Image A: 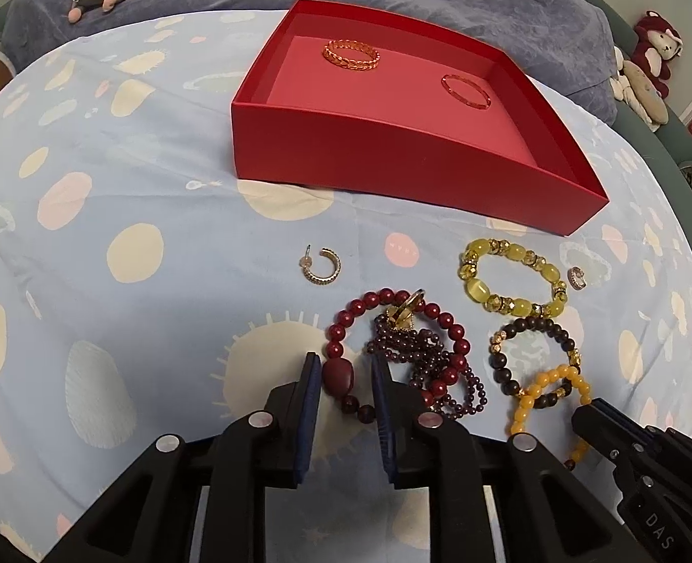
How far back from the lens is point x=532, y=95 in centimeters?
22

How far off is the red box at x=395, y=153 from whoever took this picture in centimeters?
14

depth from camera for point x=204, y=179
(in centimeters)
15

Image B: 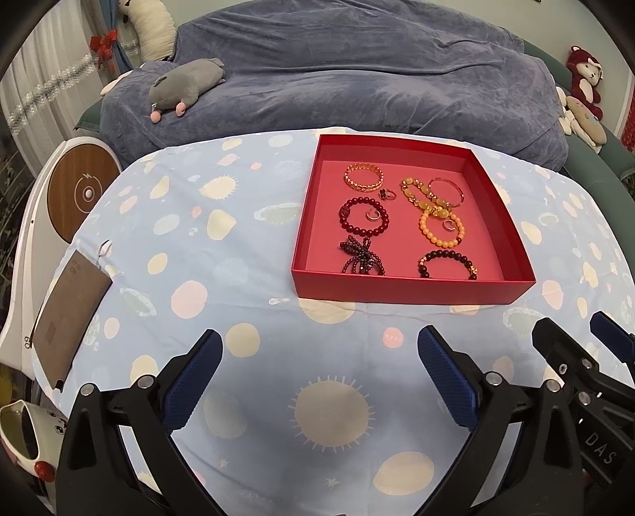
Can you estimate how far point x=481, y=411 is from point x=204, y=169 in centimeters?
47

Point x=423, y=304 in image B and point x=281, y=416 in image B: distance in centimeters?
17

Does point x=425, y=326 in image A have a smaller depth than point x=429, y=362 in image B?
no

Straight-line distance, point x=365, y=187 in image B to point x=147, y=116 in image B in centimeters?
106

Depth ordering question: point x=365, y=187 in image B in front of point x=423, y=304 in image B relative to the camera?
no

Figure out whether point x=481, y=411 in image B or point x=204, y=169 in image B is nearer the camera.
point x=481, y=411 in image B

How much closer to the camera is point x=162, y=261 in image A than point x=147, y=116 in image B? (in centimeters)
61

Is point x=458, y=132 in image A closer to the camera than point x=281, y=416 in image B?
no

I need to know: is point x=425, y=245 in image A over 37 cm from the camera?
no

